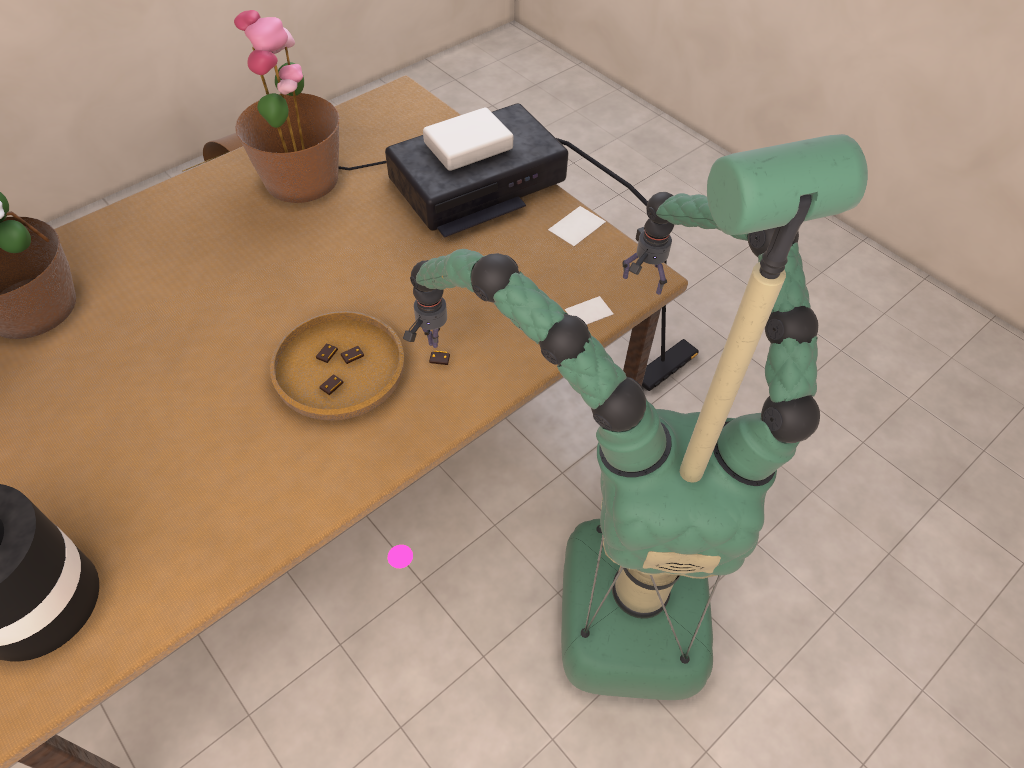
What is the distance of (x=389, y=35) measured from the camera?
419.0 centimetres

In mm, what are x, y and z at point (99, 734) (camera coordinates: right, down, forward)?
(-1209, 1028, 2264)

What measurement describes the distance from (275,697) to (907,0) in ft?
10.901

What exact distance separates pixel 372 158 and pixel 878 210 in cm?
229.5

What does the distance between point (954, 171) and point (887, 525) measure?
1501 mm

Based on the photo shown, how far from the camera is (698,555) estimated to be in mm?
1732

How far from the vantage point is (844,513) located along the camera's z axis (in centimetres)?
274.1

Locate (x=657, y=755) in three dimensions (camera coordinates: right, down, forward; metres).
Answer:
(0.425, 1.086, 2.256)

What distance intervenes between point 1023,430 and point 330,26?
3634 millimetres

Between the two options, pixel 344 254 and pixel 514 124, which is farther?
pixel 514 124

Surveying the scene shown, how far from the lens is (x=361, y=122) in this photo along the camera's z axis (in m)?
2.786

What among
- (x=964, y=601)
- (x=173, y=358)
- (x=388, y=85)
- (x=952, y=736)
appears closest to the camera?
(x=173, y=358)

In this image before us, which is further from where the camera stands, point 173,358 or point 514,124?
point 514,124

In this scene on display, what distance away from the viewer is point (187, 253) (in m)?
2.369

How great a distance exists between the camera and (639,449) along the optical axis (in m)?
1.653

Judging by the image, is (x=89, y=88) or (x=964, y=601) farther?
(x=89, y=88)

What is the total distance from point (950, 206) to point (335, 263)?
2552 mm

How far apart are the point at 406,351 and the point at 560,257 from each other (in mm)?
585

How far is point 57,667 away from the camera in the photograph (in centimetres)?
162.4

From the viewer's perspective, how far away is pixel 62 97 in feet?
10.761

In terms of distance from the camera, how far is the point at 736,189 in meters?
1.076

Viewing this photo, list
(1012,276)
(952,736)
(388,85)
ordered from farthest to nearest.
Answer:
1. (1012,276)
2. (388,85)
3. (952,736)

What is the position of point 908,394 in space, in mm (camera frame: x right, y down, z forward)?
(1573, 42, 3063)
